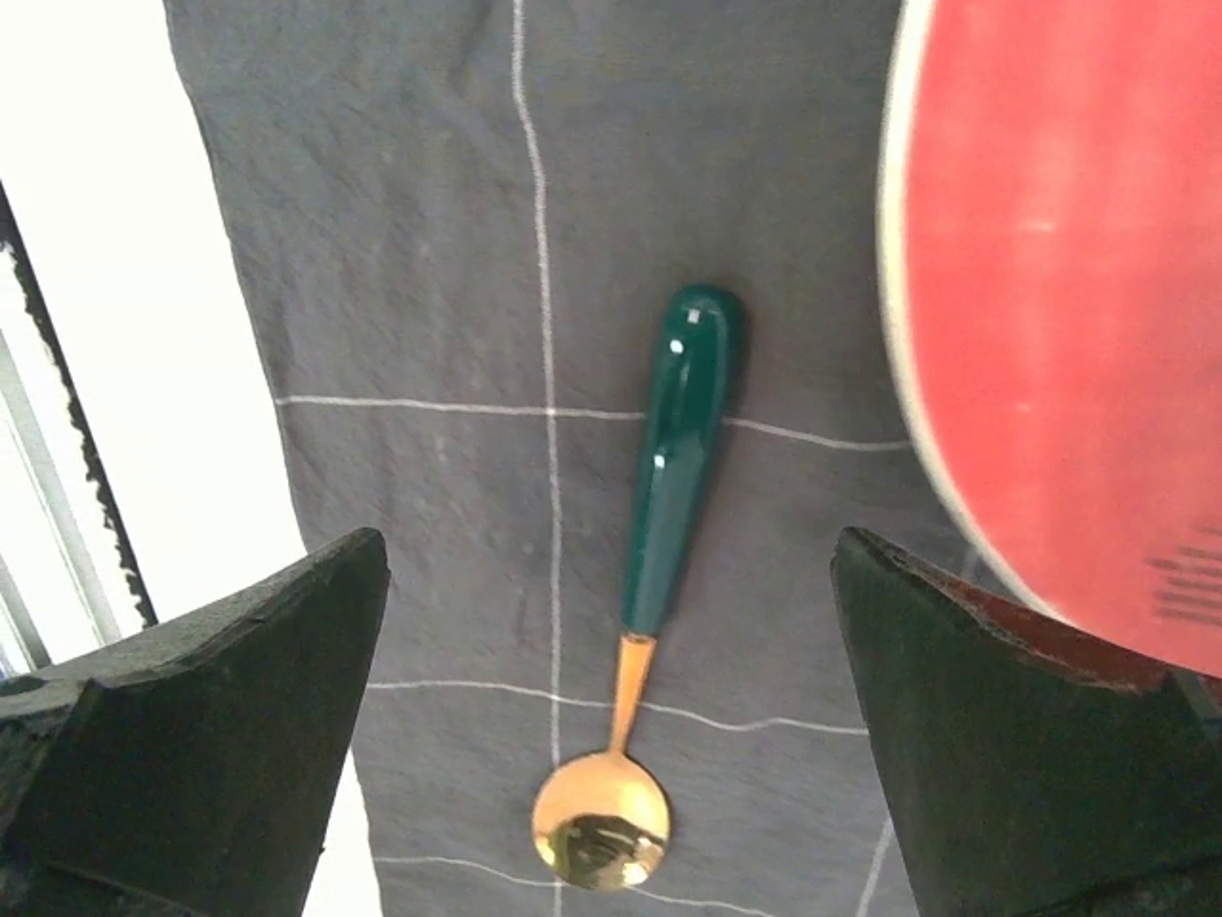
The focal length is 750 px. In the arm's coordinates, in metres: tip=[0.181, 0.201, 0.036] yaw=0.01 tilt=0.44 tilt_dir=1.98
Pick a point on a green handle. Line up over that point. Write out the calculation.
Green handle: at (701, 325)
Where the gripper would land: (627, 483)
Offset right in the picture ≈ 0.014 m
Offset up in the picture ≈ 0.040 m
Picture right, in the arm's axes = (cos(yaw), sin(yaw)) = (cos(0.01), sin(0.01)) = (1.000, 0.010)
Picture up, in the arm's axes = (-sin(yaw), cos(yaw)) = (-0.010, 1.000)
Move = offset right × picture right + offset up × picture up = 0.014 × (1.000, 0.010) + 0.040 × (-0.010, 1.000) = (0.014, 0.040) m
New position = tip + move = (0.181, 0.201) + (0.014, 0.040) = (0.195, 0.241) m
Length of the move = √(0.014² + 0.040²) = 0.042 m
Lined up before the move (within 0.02 m)? 0.042 ≥ 0.02, so no
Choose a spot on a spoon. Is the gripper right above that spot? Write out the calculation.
Spoon: at (600, 822)
Where the gripper would land: (627, 483)
Offset right in the picture ≈ -0.006 m
Offset up in the picture ≈ -0.114 m
Picture right, in the arm's axes = (cos(yaw), sin(yaw)) = (cos(0.01), sin(0.01)) = (1.000, 0.010)
Picture up, in the arm's axes = (-sin(yaw), cos(yaw)) = (-0.010, 1.000)
Move = offset right × picture right + offset up × picture up = -0.006 × (1.000, 0.010) + (-0.114) × (-0.010, 1.000) = (-0.005, -0.114) m
New position = tip + move = (0.181, 0.201) + (-0.005, -0.114) = (0.176, 0.087) m
Length of the move = √((-0.005)² + (-0.114)²) = 0.114 m
Lined up (within 0.02 m)? 0.114 ≥ 0.02, so no
